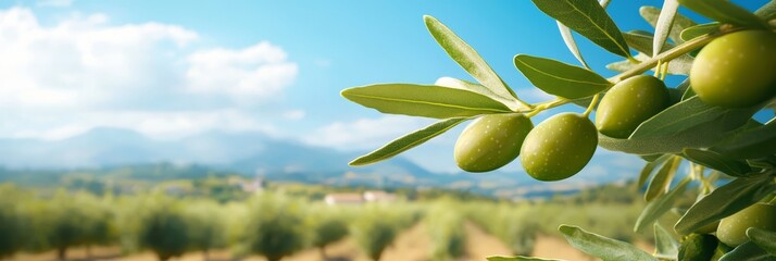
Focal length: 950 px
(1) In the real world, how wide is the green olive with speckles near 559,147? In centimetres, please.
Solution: 1.7cm
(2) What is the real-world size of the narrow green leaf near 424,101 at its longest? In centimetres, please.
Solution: 4.7cm
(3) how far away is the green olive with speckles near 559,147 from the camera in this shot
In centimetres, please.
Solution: 25.9cm
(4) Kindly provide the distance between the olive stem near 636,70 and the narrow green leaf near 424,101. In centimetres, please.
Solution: 5.8cm
